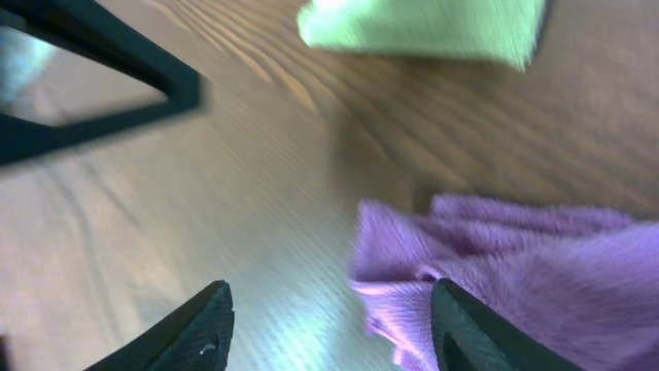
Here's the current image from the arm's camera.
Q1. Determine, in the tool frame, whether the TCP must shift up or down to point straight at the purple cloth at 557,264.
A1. down

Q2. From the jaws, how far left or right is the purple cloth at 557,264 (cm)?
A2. 10.9cm to the right

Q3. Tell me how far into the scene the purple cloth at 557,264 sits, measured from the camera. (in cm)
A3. 15.7cm

